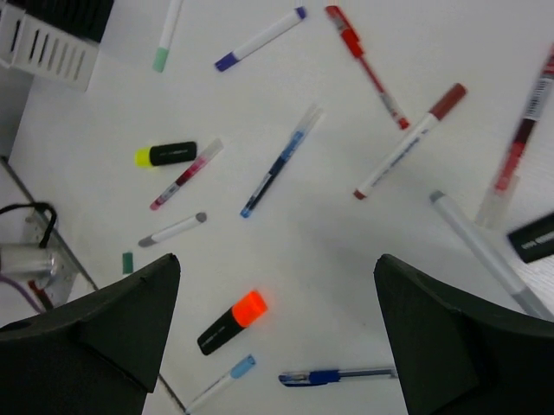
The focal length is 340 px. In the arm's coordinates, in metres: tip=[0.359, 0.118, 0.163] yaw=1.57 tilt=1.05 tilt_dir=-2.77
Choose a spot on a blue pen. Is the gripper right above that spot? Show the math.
Blue pen: at (312, 116)
Where the gripper would land: (386, 251)
Offset right in the image ~ -0.068 m
Offset up in the image ~ 0.134 m
Image right, in the arm's axes = (cos(yaw), sin(yaw)) = (cos(1.57), sin(1.57)) = (0.001, 1.000)
Image up, in the arm's axes = (-sin(yaw), cos(yaw)) = (-1.000, 0.001)
Move = offset right * image right + offset up * image up = -0.068 * (0.001, 1.000) + 0.134 * (-1.000, 0.001) = (-0.134, -0.068) m
Goal = tip + move = (0.359, 0.118) + (-0.134, -0.068) = (0.225, 0.050) m
Length of the move = sqrt((-0.134)**2 + (-0.068)**2) = 0.150 m
Lined up (within 0.02 m)? 0.150 >= 0.02, so no
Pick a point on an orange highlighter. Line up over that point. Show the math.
Orange highlighter: at (251, 307)
Where the gripper would land: (386, 251)
Offset right in the image ~ -0.137 m
Offset up in the image ~ -0.059 m
Image right, in the arm's axes = (cos(yaw), sin(yaw)) = (cos(1.57), sin(1.57)) = (0.001, 1.000)
Image up, in the arm's axes = (-sin(yaw), cos(yaw)) = (-1.000, 0.001)
Move = offset right * image right + offset up * image up = -0.137 * (0.001, 1.000) + (-0.059) * (-1.000, 0.001) = (0.059, -0.137) m
Goal = tip + move = (0.359, 0.118) + (0.059, -0.137) = (0.418, -0.019) m
Length of the move = sqrt(0.059**2 + (-0.137)**2) = 0.149 m
Lined up to begin with (within 0.02 m)? 0.149 >= 0.02, so no
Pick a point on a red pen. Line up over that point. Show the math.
Red pen: at (349, 35)
Where the gripper would land: (386, 251)
Offset right in the image ~ -0.024 m
Offset up in the image ~ 0.201 m
Image right, in the arm's axes = (cos(yaw), sin(yaw)) = (cos(1.57), sin(1.57)) = (0.001, 1.000)
Image up, in the arm's axes = (-sin(yaw), cos(yaw)) = (-1.000, 0.001)
Move = offset right * image right + offset up * image up = -0.024 * (0.001, 1.000) + 0.201 * (-1.000, 0.001) = (-0.201, -0.024) m
Goal = tip + move = (0.359, 0.118) + (-0.201, -0.024) = (0.158, 0.094) m
Length of the move = sqrt((-0.201)**2 + (-0.024)**2) = 0.202 m
Lined up to begin with (within 0.02 m)? 0.202 >= 0.02, so no
